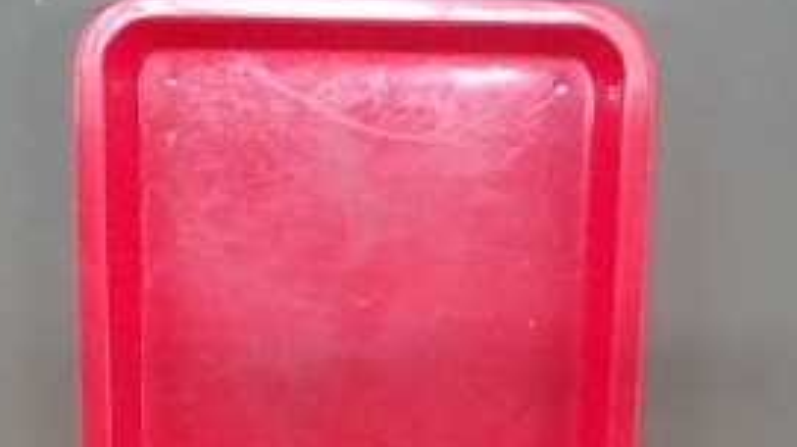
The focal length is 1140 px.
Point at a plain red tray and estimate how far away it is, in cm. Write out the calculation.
Position in the image: (366, 210)
Opposite edges: (83, 336), (639, 343)
Size in the image = sqrt((639 - 83)^2 + (343 - 336)^2) = 556 px
Real size ≈ 26.5 cm
Depth = focal length * real size / size in the image = 1140 * 26.5 / 556 = 54.3 cm
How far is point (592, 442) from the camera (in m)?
0.568
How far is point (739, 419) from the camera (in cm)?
57.2
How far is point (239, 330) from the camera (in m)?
0.567
